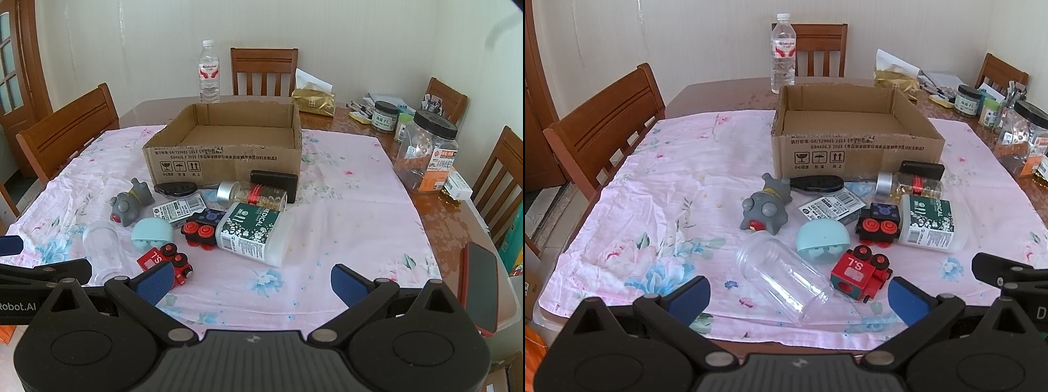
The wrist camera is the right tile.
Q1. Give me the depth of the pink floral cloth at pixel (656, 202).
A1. Measured from the camera, the pink floral cloth at pixel (656, 202) is 358mm away.

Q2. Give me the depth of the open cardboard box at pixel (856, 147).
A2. Measured from the camera, the open cardboard box at pixel (856, 147) is 357mm away.

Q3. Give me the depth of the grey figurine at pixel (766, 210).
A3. Measured from the camera, the grey figurine at pixel (766, 210) is 308mm away.

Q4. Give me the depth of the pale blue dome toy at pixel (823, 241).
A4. Measured from the camera, the pale blue dome toy at pixel (823, 241) is 288mm away.

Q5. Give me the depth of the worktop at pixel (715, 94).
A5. Measured from the camera, the worktop at pixel (715, 94) is 691mm away.

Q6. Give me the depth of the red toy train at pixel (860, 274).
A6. Measured from the camera, the red toy train at pixel (860, 274) is 254mm away.

